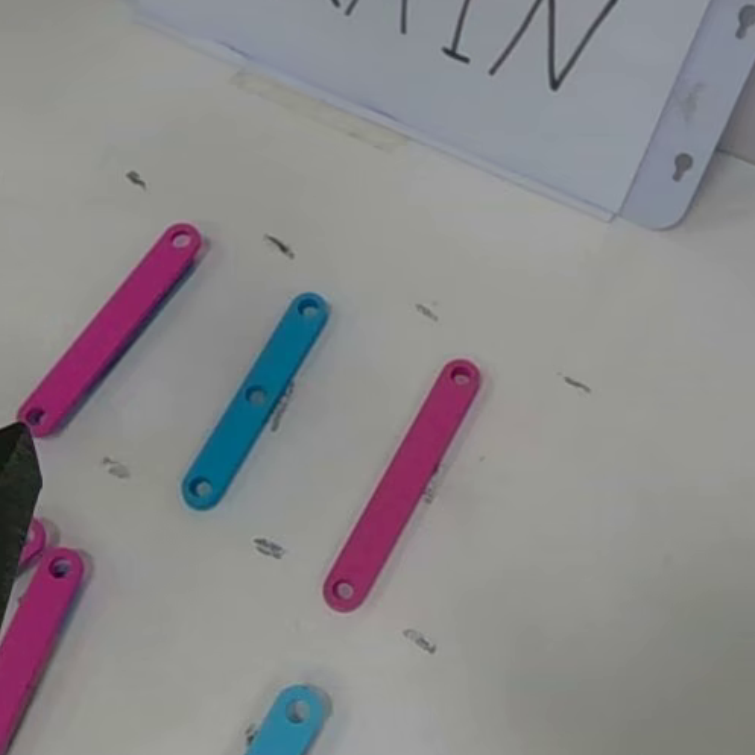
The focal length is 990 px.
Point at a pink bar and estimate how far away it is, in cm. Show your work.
Location: (451, 395)
Edges: (334, 609), (470, 362)
Apparent size = sqrt((470 - 334)^2 + (609 - 362)^2) = 282 px
Real size ≈ 13.0 cm
Distance from the camera = focal length * real size / apparent size = 990 * 13.0 / 282 = 45.6 cm
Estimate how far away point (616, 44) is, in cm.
43.9
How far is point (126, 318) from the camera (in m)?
0.472
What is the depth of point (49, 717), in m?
0.414
